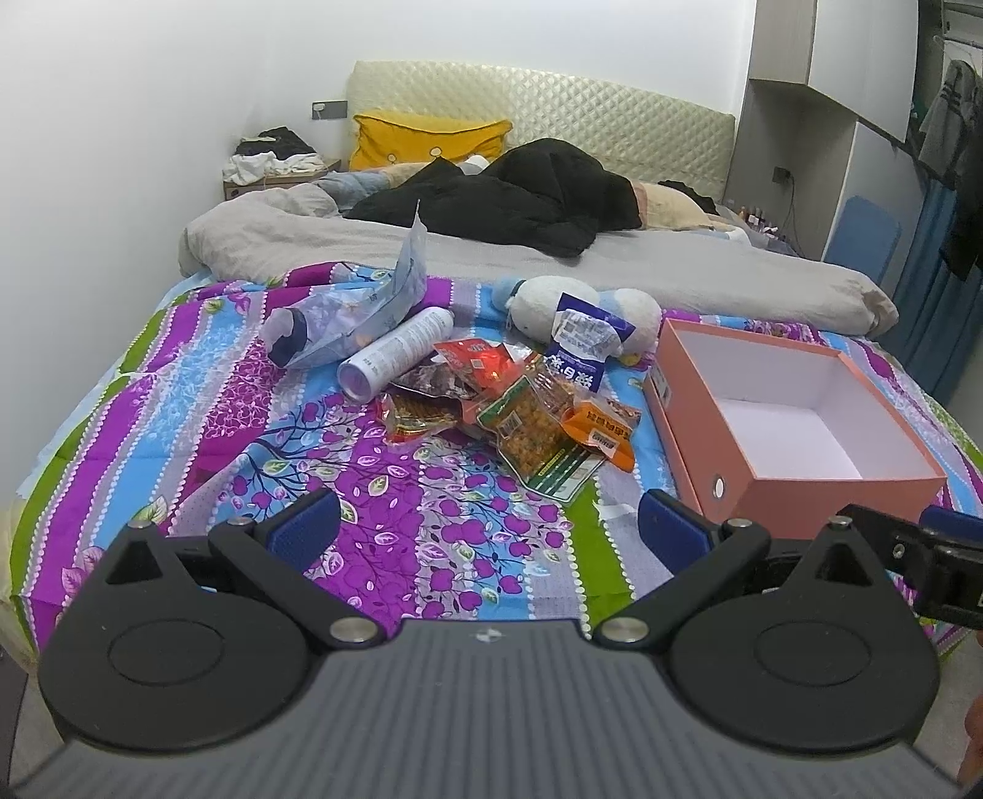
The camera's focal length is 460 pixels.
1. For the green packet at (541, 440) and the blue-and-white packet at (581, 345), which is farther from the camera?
The blue-and-white packet
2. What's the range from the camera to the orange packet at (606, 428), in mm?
520 millimetres
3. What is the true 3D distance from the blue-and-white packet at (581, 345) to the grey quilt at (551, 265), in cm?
33.5 centimetres
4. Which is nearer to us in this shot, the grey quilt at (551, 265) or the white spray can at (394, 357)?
The white spray can
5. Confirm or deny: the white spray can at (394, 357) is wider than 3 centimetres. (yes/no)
Yes
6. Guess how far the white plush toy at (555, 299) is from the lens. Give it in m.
0.649 metres
